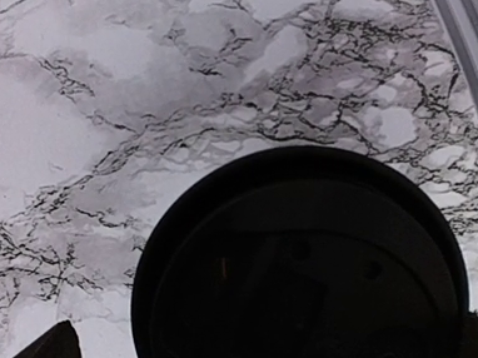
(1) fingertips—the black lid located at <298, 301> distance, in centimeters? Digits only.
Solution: 1.6
